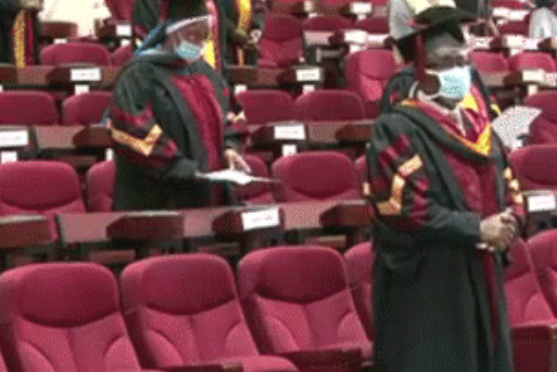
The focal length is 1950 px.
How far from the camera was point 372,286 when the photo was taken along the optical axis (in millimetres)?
8012

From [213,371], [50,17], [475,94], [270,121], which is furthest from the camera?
[50,17]

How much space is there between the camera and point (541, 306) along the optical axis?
927cm

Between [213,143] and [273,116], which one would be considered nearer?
[213,143]

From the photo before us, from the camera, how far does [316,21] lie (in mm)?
15567

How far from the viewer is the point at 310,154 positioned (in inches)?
411

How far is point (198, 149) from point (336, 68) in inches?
226

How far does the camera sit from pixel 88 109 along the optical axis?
11355 mm

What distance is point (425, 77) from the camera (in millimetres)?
8019

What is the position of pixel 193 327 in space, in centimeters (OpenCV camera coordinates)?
(-34, 56, 780)

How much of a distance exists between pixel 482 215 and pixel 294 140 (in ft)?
10.7

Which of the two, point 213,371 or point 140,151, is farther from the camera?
point 140,151

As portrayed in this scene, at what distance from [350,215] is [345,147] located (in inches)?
104

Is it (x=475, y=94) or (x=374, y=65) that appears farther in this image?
(x=374, y=65)

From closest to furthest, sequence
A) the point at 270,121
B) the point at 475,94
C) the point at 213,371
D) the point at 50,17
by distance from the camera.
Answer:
the point at 213,371
the point at 475,94
the point at 270,121
the point at 50,17

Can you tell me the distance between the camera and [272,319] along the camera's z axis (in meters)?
8.17

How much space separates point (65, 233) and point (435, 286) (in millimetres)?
1576

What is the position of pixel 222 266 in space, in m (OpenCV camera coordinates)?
(-0.23, 0.33, 7.94)

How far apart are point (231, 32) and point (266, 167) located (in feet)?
6.36

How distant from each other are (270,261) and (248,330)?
1.20 ft

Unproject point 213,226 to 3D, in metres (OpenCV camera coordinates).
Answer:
(-0.29, 0.18, 8.58)

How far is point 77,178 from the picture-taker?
9.43 m

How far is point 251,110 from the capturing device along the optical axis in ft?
39.4
